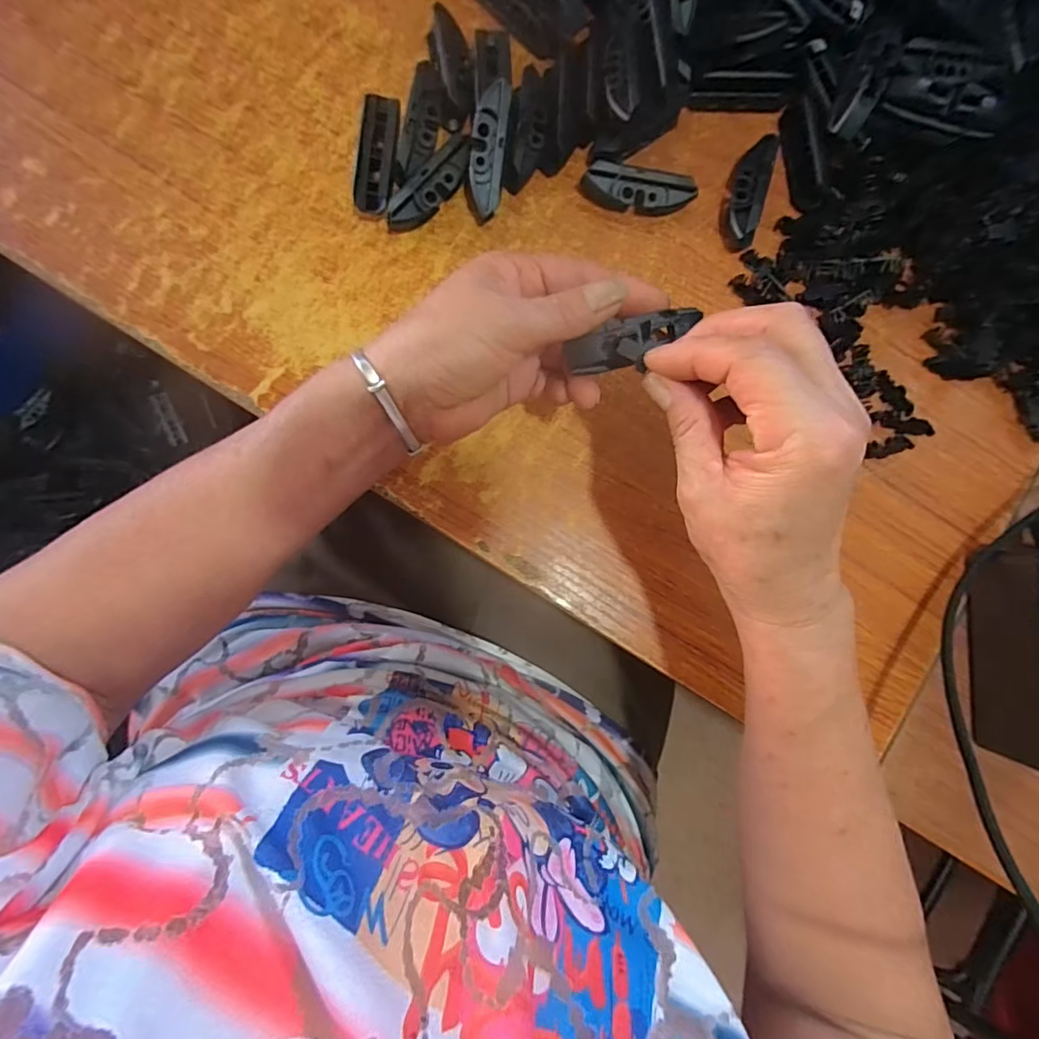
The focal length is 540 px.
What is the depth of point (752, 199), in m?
0.332
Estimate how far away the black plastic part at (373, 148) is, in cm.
32.9
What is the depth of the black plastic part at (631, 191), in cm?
34.1
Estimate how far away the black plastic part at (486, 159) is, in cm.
32.4
